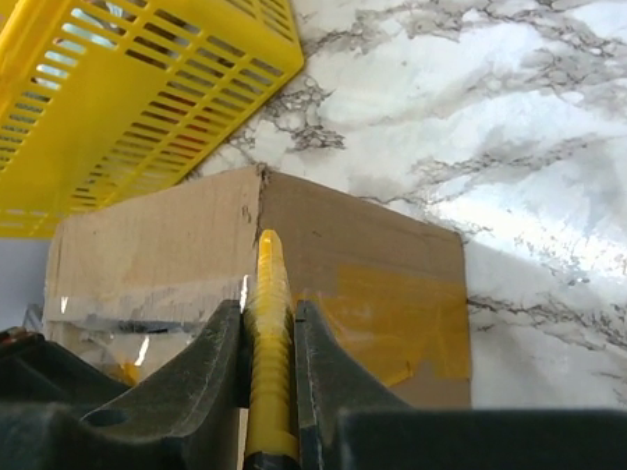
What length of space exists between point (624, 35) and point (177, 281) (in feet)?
0.95

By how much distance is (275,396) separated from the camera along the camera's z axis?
0.337 feet

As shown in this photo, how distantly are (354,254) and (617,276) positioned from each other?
15.1cm

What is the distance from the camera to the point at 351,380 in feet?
0.30

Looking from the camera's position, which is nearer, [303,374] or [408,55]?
[303,374]

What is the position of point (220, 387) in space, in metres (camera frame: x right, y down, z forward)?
(-0.015, 0.025, 0.089)

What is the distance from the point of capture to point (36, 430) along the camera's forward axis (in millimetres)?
34

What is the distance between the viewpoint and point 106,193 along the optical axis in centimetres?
60.3

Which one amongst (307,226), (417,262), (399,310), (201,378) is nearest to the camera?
(201,378)

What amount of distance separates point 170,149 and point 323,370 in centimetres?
50.3

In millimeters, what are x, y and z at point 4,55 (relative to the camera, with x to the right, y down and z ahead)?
(-217, -127, 375)

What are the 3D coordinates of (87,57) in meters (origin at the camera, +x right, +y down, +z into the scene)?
(-0.174, -0.136, 0.414)

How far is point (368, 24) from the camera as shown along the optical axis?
1.539 feet

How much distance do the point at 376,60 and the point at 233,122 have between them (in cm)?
16.7

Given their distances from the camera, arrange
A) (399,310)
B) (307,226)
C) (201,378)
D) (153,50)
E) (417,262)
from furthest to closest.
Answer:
(153,50)
(417,262)
(399,310)
(307,226)
(201,378)

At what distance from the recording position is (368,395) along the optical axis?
8.4 centimetres

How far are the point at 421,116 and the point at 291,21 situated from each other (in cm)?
18.4

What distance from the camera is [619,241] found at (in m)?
0.31

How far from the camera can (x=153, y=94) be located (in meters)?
0.47

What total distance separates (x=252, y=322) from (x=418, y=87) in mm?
333

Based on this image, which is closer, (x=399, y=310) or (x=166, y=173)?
(x=399, y=310)

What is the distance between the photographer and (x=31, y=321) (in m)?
0.91

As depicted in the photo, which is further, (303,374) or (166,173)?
(166,173)
